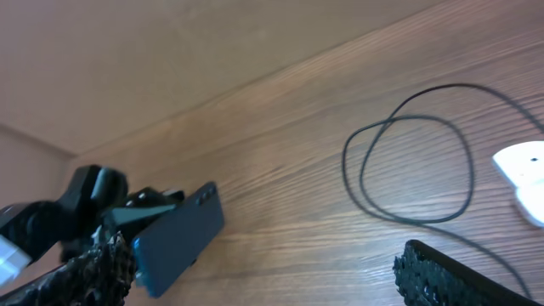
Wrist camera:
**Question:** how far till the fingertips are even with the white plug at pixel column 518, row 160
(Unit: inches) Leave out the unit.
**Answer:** 10.1

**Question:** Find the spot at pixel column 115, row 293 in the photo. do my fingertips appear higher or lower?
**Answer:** higher

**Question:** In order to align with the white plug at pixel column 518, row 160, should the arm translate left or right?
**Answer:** right

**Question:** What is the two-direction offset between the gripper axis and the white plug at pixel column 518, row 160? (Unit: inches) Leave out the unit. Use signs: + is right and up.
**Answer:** (13.0, -3.5)

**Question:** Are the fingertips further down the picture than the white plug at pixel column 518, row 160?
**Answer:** yes

